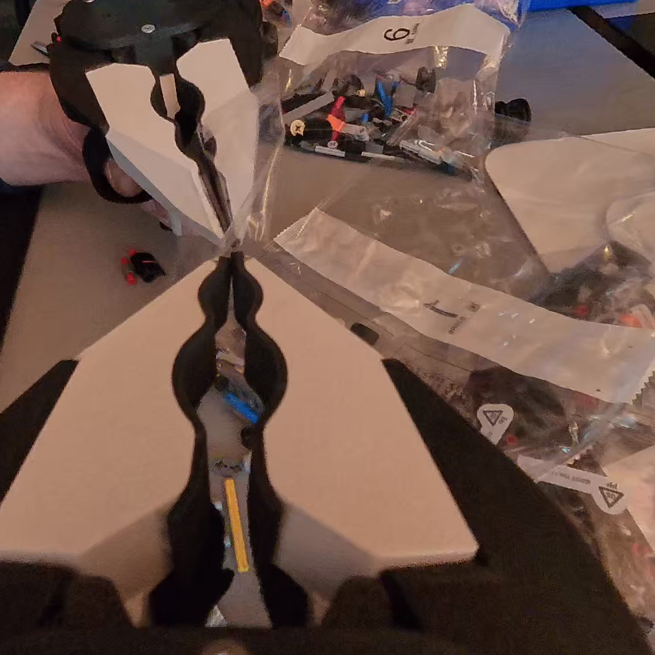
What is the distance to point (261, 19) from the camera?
0.454 metres

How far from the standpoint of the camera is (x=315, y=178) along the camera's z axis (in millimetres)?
385

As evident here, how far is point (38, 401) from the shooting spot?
0.078 meters

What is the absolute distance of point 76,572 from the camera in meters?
0.058

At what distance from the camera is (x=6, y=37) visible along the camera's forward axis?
2122mm

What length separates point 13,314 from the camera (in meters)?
0.292

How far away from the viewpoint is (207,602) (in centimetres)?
20.8

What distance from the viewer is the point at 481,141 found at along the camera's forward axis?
391 millimetres

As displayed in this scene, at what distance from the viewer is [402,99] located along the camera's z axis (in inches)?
16.01
